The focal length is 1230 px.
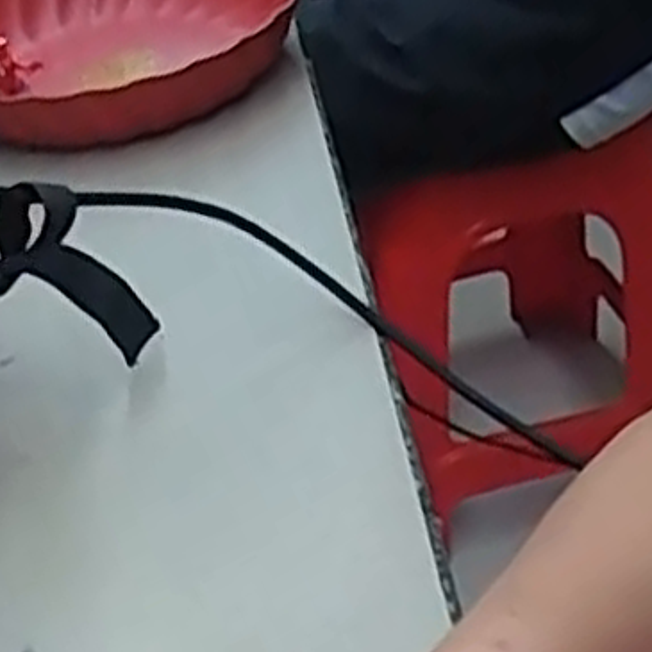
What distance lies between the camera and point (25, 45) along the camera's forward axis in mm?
822

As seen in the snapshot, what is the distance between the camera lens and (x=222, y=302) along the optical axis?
0.585m

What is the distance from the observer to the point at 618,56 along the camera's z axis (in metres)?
1.056

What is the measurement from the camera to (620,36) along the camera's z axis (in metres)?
1.046

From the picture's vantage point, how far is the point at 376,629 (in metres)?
0.422

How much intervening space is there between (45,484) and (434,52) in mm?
647

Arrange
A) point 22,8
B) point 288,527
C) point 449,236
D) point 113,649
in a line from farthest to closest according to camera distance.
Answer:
point 449,236, point 22,8, point 288,527, point 113,649

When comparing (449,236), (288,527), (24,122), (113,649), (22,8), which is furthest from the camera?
(449,236)

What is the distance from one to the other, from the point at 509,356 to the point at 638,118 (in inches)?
24.56

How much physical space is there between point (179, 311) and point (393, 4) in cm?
54.9

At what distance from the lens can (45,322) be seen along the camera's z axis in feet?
1.802

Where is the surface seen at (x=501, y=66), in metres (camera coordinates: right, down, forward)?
(0.139, -0.207, 1.030)

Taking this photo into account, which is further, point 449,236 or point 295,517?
point 449,236

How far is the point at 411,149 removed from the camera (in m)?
1.028

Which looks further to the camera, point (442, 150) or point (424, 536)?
point (442, 150)

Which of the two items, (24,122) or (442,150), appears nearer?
(24,122)

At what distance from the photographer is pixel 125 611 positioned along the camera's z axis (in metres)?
0.436

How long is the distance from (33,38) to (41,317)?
33.6 centimetres

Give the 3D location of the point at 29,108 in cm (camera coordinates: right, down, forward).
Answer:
(-15.9, -11.7, 65.6)

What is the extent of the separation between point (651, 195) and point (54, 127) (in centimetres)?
71.0

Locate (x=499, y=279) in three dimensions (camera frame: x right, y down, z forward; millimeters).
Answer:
(222, -59, 1646)

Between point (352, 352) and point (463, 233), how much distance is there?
2.164 ft

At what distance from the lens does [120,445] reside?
20.15 inches
